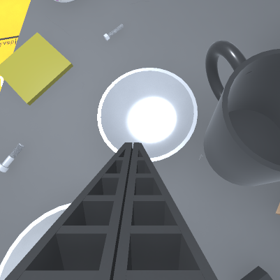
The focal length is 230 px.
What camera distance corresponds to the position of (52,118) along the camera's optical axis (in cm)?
23.7

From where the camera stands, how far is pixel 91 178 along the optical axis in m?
0.215

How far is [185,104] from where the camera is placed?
0.204 meters

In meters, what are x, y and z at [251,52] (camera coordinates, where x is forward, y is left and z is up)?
(0.223, -0.111, 0.087)

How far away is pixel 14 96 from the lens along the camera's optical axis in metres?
0.251

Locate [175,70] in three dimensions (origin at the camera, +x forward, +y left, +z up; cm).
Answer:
(23.0, -3.6, 7.0)

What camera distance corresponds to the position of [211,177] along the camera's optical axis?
19.9 centimetres

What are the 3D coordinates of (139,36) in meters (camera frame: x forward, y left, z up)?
(0.247, 0.000, 0.112)

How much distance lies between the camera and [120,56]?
244mm

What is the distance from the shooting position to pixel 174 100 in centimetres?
21.3

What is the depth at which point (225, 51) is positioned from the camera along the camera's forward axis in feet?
0.476

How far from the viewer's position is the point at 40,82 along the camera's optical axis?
24.4cm
